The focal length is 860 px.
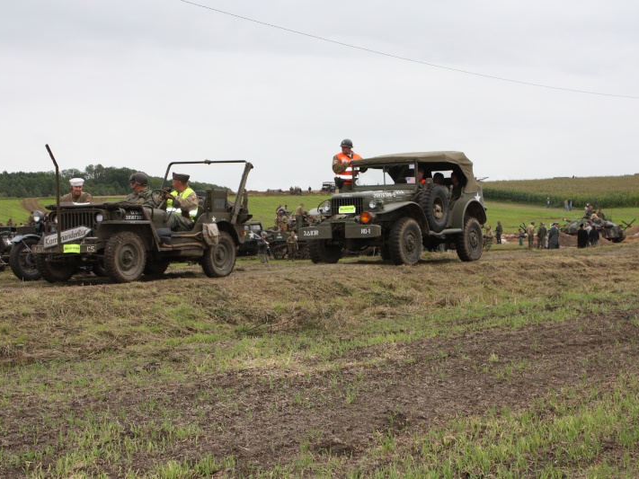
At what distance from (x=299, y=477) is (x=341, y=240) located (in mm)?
13388

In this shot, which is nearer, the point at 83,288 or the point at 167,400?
the point at 167,400

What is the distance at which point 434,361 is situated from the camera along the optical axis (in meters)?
7.74

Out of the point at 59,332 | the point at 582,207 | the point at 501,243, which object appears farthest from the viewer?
the point at 582,207

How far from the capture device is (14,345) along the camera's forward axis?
880 centimetres

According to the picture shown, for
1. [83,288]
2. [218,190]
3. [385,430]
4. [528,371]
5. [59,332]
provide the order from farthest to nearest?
1. [218,190]
2. [83,288]
3. [59,332]
4. [528,371]
5. [385,430]

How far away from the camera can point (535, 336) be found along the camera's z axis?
917 centimetres

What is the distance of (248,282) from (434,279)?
11.7 feet

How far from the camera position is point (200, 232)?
573 inches

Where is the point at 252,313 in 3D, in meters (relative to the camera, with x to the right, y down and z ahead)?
(-0.89, 0.97, 11.31)

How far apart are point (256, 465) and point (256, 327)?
5.60 metres

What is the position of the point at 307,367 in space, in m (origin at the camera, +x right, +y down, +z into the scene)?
(-0.10, 1.13, 7.57)

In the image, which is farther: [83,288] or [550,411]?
[83,288]

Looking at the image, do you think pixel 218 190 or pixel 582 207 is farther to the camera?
pixel 582 207

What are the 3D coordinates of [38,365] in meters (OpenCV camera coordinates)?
(-2.73, 1.22, 8.28)

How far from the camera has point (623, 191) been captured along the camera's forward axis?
79000 mm

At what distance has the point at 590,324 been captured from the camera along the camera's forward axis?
997cm

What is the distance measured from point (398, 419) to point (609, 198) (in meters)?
74.2

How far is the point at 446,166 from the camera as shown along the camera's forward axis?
61.4 ft

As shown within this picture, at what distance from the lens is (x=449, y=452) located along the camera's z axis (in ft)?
16.2

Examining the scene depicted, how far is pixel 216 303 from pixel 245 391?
16.8 ft

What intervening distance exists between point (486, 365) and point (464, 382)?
0.76 m

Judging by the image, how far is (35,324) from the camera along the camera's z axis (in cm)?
960
